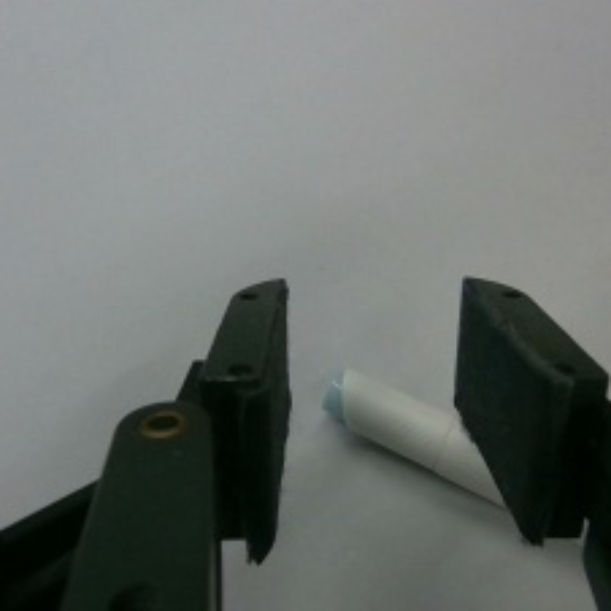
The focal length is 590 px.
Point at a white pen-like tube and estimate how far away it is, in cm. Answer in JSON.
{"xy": [401, 425], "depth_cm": 13.0}
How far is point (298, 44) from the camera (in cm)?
23.1
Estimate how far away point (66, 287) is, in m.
0.165
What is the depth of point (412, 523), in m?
0.127
